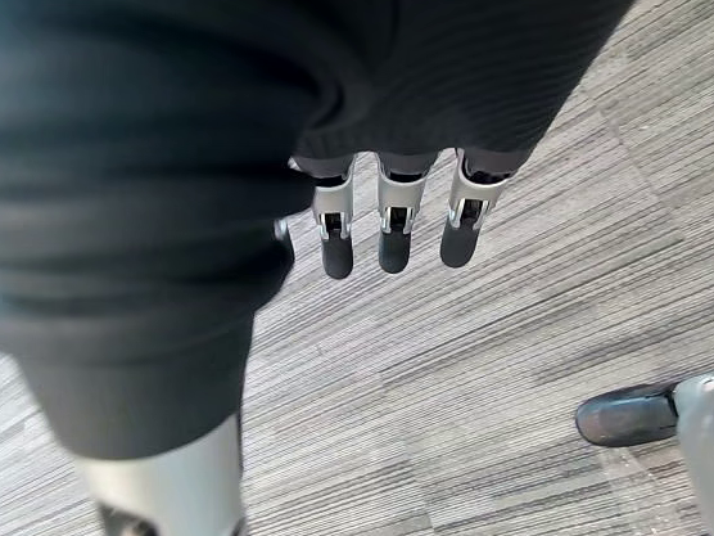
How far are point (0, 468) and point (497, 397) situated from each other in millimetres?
1522

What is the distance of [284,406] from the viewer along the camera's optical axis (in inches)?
28.33

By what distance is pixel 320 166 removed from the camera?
0.108 m

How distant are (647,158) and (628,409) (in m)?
0.337

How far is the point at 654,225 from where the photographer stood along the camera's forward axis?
516mm

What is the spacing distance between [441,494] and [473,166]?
58.2 cm

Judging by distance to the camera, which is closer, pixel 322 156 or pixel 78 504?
pixel 322 156

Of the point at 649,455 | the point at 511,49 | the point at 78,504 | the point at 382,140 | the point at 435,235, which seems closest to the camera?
the point at 511,49

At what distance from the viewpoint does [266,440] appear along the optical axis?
721 millimetres

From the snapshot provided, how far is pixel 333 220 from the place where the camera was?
0.148 meters

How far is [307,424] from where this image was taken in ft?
2.261

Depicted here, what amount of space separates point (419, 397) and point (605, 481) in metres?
0.266

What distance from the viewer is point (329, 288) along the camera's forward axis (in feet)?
2.384

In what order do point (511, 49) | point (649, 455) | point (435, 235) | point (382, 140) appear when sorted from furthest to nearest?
1. point (435, 235)
2. point (649, 455)
3. point (382, 140)
4. point (511, 49)

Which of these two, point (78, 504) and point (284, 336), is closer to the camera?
point (284, 336)

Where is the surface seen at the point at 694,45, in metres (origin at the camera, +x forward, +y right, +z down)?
(0.539, 0.461, -0.303)

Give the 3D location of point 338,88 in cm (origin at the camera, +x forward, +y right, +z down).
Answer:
(5.9, -0.3, -2.6)

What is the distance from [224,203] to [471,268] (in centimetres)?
59.8

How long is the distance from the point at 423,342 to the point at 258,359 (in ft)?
1.127

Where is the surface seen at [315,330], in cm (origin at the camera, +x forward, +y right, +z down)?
(72.3, -7.8, 12.0)

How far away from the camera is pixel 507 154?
115 millimetres

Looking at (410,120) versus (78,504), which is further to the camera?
(78,504)

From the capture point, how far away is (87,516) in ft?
2.997
